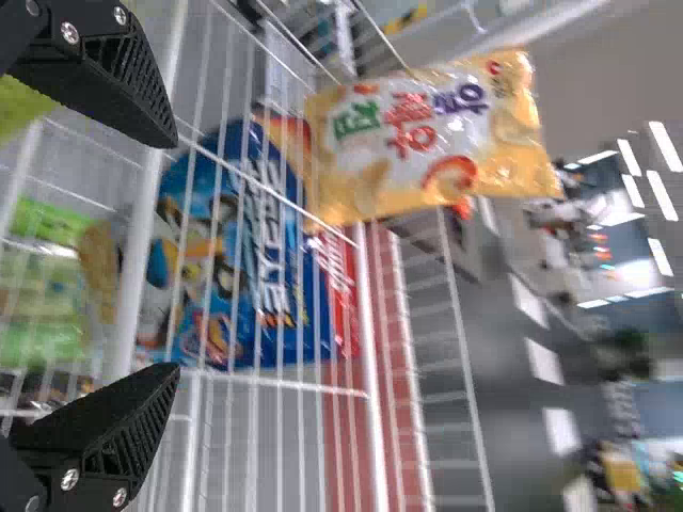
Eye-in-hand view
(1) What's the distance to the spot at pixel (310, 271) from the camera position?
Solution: Around 42.8 centimeters
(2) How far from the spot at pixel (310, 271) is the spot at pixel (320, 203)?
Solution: Around 7.0 centimeters
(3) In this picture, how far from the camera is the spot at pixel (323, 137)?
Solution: Around 44.2 centimeters
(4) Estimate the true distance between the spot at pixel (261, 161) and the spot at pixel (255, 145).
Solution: Around 1.9 centimeters
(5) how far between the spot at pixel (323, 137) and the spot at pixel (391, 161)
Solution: Around 8.6 centimeters
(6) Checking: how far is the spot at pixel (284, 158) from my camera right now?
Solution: Around 44.4 centimeters
